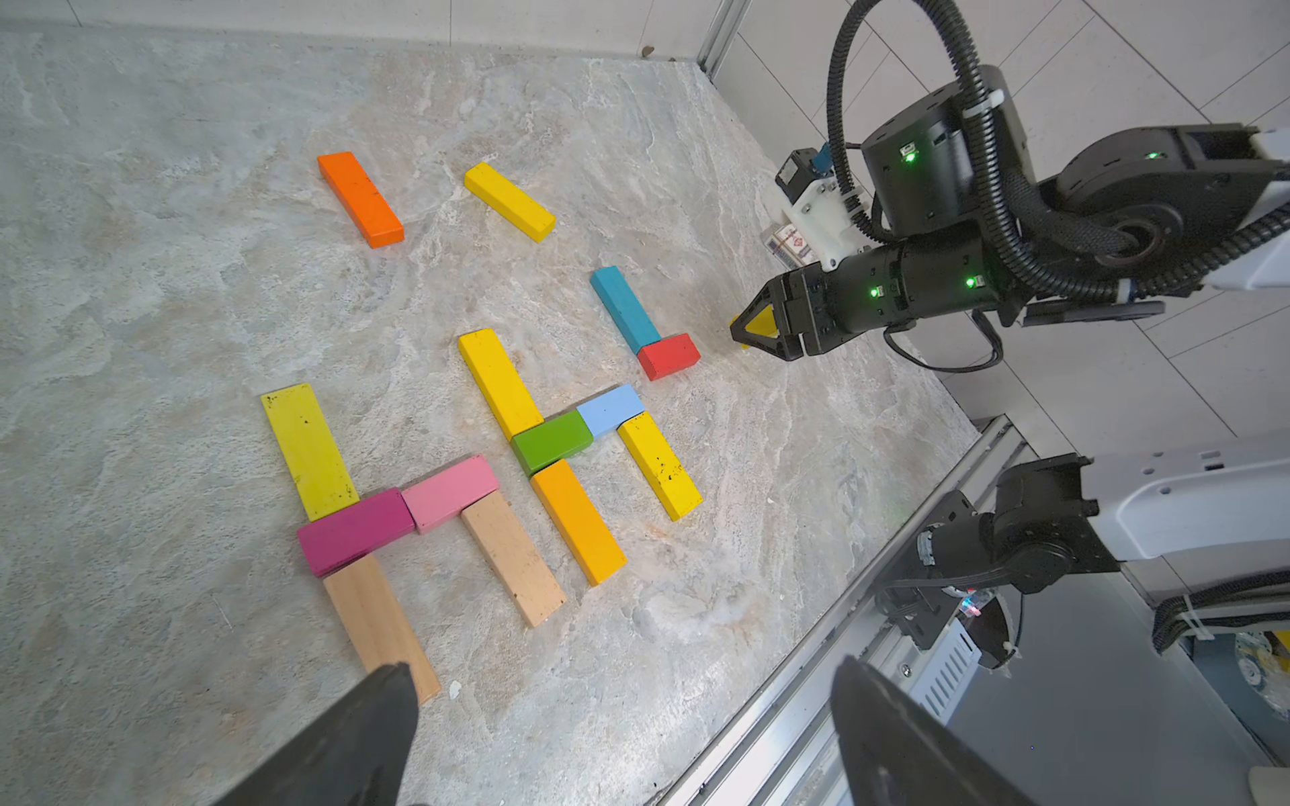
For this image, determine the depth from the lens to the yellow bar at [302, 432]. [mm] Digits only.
293
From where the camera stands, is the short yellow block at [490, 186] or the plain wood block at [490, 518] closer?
plain wood block
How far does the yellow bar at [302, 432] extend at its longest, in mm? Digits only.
86
